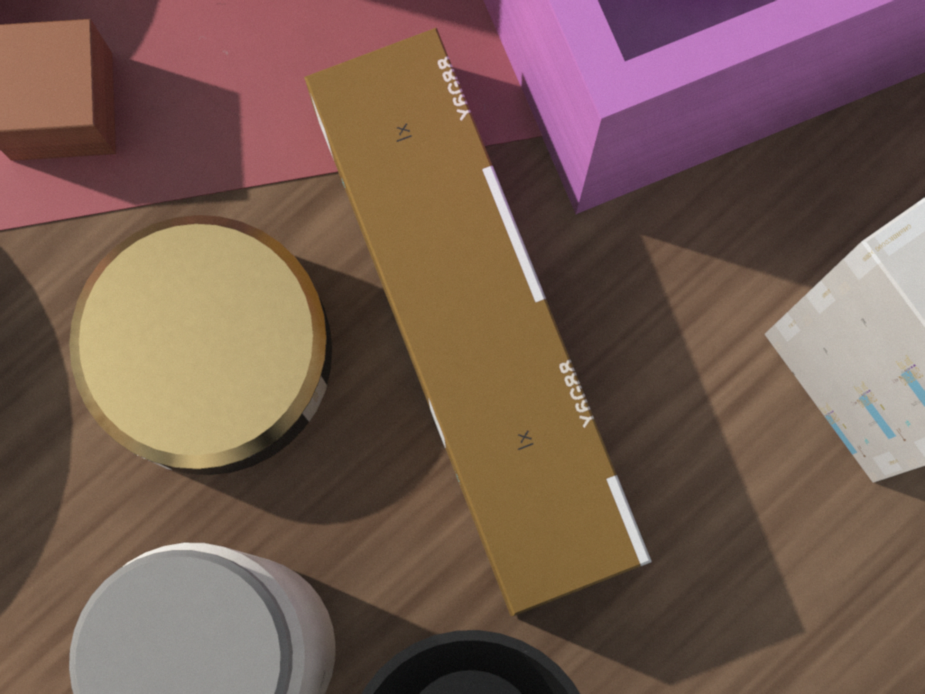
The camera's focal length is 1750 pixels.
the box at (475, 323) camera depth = 570 mm
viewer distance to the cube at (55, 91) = 585 mm
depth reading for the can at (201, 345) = 575 mm
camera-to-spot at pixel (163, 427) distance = 571 mm
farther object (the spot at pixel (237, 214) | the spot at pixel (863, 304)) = the spot at pixel (237, 214)
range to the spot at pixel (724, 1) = 626 mm
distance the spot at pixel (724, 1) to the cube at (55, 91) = 236 mm
